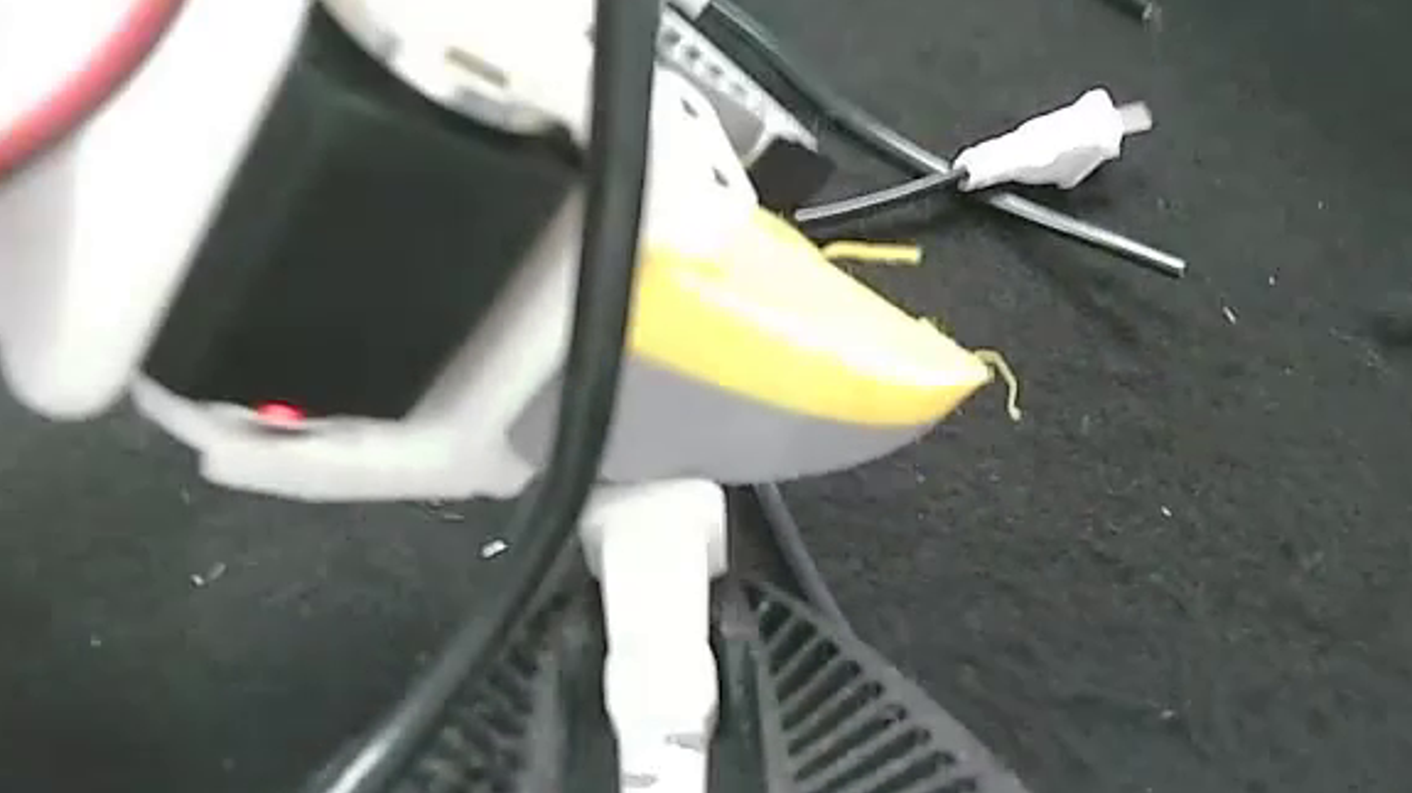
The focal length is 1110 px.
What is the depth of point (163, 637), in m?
0.184
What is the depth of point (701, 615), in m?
0.118
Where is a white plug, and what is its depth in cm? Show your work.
Position in the image: (1066, 143)
Opposite edges: (1040, 117), (1072, 186)
Apparent span = sqrt((1072 - 1040)^2 + (186 - 117)^2) = 76 px
Actual span: about 2.0 cm
Distance = focal length * actual span / apparent span = 1110 * 2.0 / 76 = 29.2 cm
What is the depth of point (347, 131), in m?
0.072
